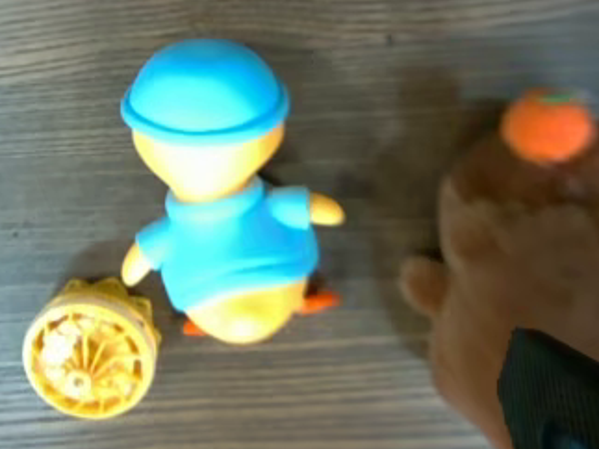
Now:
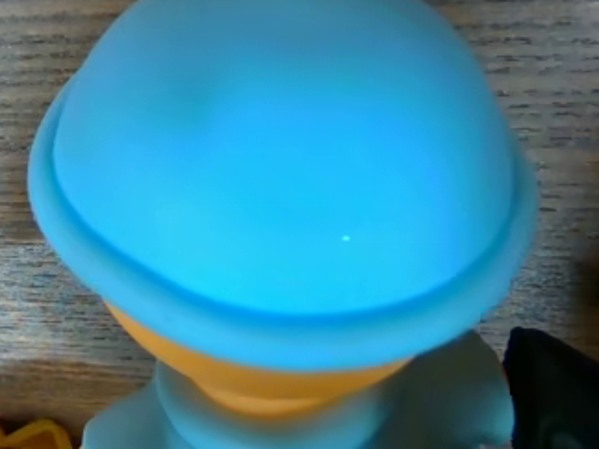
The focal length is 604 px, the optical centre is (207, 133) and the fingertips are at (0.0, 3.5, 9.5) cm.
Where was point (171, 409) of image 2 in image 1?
[170, 207]
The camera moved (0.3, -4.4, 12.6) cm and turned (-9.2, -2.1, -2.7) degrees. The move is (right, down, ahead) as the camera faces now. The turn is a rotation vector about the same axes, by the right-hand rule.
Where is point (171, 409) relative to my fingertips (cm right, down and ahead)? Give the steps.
In image 1: (170, 207)
Lens distortion: small
With the camera's turn undone = (170, 207) rotated by (9.2, 2.1, 2.7) degrees = (191, 108)
Shift in y = 108 - 409 = -301 px
Pixels from centre = 108 - 133 = -25 px
Depth = (focal length * move down - pixels from centre * move ahead) / shift = (604 * (-4.4) - (-25) * 12.6) / (-301) = (-2657.6 - (-315)) / (-301) = -2342.6 / (-301) = 7.8 cm
Right of the camera = (x - centre x) * depth / focal length = (171 - 207) * 7.8 / 604 = -0.5 cm
Down from the camera = (y - centre y) * depth / focal length = (409 - 133) * 7.8 / 604 = 3.6 cm
From the fingertips = (right, down, depth) - fingertips = (-0.5, 3.6, 7.8) - (0.0, 3.5, 9.5) = (-0.5, 0.1, -1.7) cm
Between the fingers? yes
